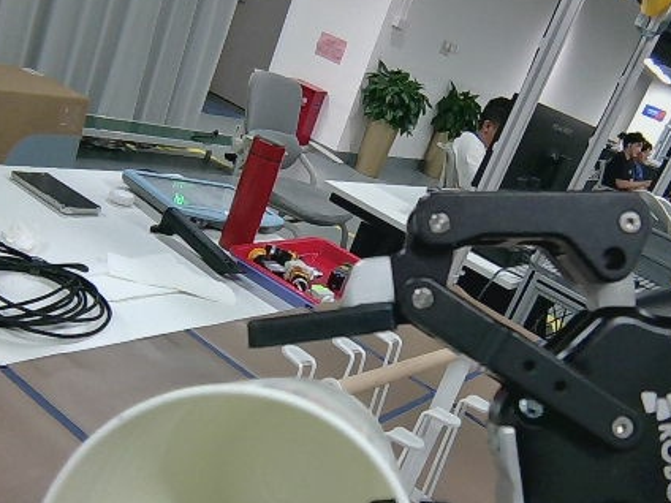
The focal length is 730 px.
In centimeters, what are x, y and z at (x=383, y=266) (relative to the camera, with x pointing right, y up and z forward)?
(1.2, -0.4, 18.5)

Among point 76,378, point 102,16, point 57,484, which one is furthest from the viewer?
point 102,16

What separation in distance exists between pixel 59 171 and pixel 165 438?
139.4 centimetres

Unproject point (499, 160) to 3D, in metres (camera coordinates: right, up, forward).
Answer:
(0.298, 0.165, 1.333)

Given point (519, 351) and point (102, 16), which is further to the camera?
point (102, 16)

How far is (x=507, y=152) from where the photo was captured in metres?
1.328

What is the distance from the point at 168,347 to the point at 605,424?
707mm

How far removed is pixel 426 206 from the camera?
0.598 feet

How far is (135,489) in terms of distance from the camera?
0.588ft

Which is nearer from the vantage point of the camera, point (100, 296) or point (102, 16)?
point (100, 296)

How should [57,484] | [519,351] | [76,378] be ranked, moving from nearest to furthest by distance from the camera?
[57,484] < [519,351] < [76,378]

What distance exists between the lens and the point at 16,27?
367.5 centimetres

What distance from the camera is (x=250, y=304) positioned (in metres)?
1.208

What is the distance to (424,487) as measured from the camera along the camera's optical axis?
2.230 feet

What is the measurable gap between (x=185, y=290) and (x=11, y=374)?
0.501 m

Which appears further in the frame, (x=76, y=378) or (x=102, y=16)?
(x=102, y=16)

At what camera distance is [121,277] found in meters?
1.131

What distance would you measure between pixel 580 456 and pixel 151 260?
111.7 cm

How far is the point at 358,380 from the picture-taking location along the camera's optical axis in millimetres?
513

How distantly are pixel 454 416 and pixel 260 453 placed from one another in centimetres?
39.2

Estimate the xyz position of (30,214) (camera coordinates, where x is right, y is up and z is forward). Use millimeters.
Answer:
(-499, 60, 1229)

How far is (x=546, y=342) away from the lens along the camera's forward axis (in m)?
0.193

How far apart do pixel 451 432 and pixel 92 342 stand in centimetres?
51.2
